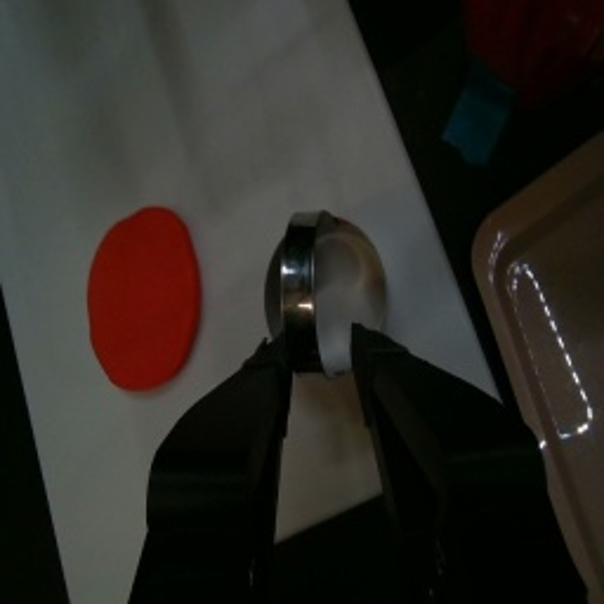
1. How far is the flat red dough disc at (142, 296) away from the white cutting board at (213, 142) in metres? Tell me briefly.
approx 0.077 m
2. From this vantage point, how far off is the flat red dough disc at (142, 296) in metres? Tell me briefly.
That's 0.209 m.
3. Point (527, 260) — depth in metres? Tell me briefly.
Approximately 0.160 m.
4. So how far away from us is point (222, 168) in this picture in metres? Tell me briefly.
About 0.206 m from the camera.
